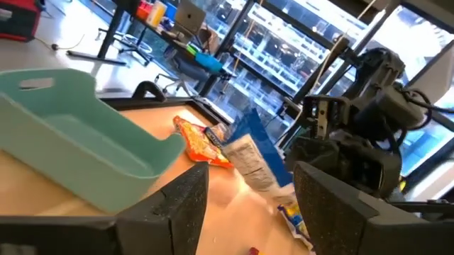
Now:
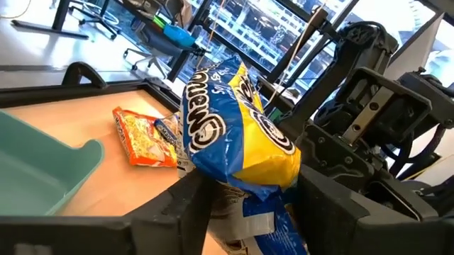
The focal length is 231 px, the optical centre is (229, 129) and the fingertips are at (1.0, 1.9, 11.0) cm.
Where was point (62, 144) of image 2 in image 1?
[151, 136]
